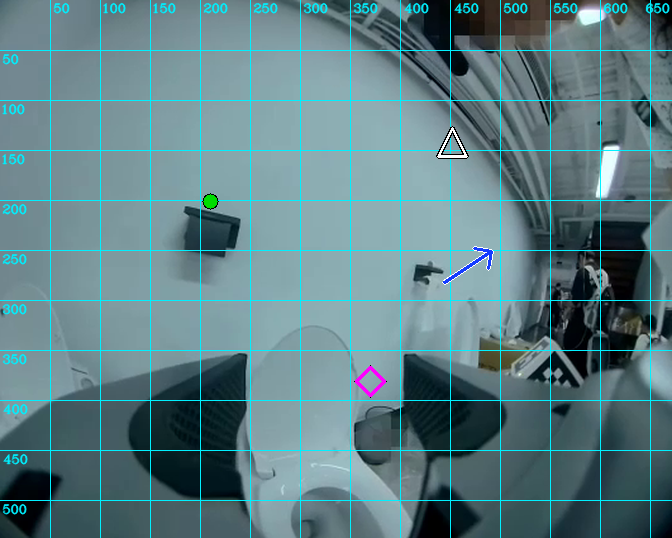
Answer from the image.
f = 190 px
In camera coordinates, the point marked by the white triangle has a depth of 125.3 centimetres.
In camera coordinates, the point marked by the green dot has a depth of 56.6 centimetres.
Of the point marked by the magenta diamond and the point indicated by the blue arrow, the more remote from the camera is the point indicated by the blue arrow.
